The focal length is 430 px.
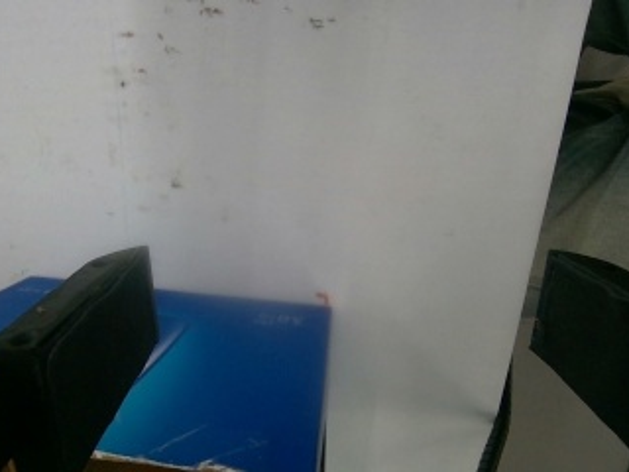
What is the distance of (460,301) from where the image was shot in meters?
0.317

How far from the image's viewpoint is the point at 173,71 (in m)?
0.283

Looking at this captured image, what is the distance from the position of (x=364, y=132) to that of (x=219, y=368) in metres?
0.175

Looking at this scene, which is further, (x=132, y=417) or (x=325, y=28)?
(x=325, y=28)

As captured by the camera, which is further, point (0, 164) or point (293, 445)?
point (0, 164)

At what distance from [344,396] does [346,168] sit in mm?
185

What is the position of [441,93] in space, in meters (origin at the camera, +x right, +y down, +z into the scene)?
(0.081, -0.092, 0.276)

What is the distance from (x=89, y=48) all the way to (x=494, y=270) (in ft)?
1.050

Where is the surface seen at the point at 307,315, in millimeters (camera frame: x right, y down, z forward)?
(-5, 57, 306)

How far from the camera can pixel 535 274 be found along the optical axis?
409mm

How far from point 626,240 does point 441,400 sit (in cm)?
22.4

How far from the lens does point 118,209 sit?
314mm

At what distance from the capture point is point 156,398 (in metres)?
0.212

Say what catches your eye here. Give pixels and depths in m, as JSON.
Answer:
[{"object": "blue box", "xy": [228, 384], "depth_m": 0.227}]

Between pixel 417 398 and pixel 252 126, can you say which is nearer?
pixel 252 126

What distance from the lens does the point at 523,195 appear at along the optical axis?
11.48 inches

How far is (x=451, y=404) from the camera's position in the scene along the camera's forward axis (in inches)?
13.51

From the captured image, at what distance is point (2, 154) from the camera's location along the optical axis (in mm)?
308
